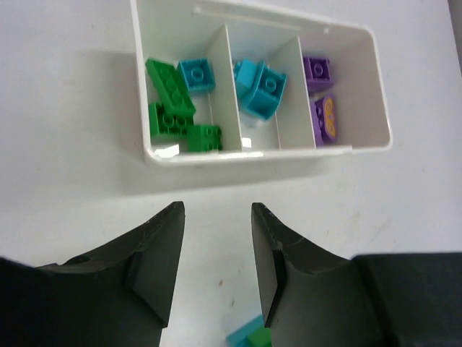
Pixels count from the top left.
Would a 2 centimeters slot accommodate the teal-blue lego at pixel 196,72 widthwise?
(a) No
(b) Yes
a
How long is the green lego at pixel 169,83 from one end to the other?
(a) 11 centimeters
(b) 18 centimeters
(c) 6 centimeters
c
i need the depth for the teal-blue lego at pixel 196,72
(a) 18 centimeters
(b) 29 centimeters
b
